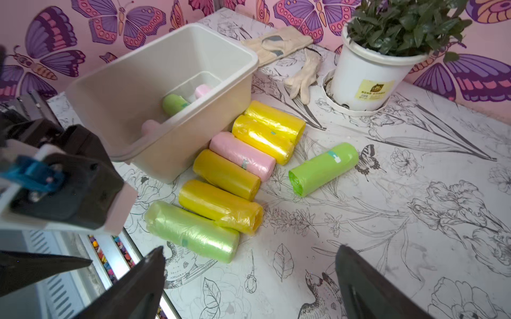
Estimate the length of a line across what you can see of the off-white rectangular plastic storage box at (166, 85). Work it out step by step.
Physical size: about 22.0 cm
Endpoints: (137, 49), (210, 139)
Size in pixels = sqrt((210 - 137)^2 + (139 - 49)^2) = 116 px
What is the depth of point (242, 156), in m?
0.34
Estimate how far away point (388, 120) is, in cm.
42.7
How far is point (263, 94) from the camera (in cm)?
49.1
